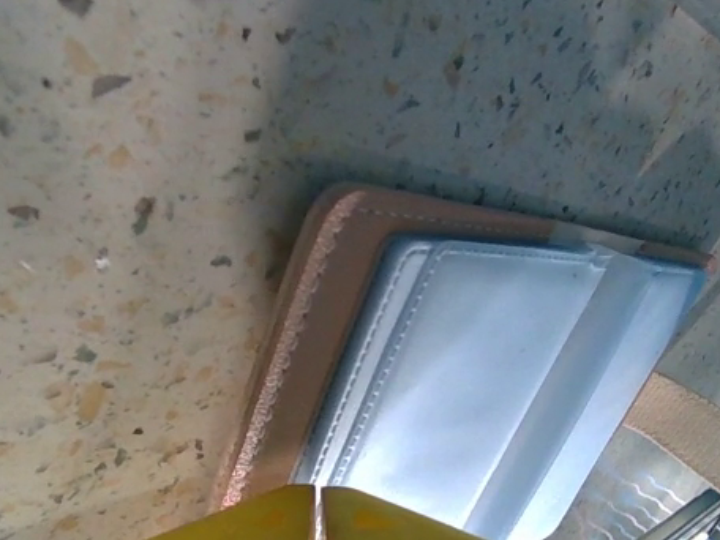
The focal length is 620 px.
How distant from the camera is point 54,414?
0.069 meters

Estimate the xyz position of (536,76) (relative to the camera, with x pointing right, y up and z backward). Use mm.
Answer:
(27, 30, -99)

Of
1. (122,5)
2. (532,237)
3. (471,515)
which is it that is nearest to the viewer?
(122,5)

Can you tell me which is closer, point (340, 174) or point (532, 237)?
point (340, 174)

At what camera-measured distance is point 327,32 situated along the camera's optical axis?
2.76 inches

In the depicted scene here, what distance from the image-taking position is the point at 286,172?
0.248ft

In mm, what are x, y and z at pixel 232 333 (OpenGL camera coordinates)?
(-17, -9, -82)

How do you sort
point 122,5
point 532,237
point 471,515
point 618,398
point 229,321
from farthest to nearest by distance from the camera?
point 618,398 > point 471,515 > point 532,237 > point 229,321 > point 122,5

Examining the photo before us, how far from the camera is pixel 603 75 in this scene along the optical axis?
112mm

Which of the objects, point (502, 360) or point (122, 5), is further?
point (502, 360)

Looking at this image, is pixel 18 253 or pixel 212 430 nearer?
pixel 18 253

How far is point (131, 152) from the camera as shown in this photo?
0.061 meters

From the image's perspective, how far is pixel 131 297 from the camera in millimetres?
69

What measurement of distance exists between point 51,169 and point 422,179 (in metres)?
0.053

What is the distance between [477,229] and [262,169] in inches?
1.56

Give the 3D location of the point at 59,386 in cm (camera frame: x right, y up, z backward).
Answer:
(-3.5, -1.3, -6.8)

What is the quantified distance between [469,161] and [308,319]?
3.8 cm

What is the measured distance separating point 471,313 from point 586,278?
0.033 metres

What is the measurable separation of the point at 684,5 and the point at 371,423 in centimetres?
9.3

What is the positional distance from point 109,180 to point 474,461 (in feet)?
0.317

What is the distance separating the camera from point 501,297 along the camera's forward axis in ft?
0.342

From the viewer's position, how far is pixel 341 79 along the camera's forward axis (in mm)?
74

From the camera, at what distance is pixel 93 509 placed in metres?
0.080
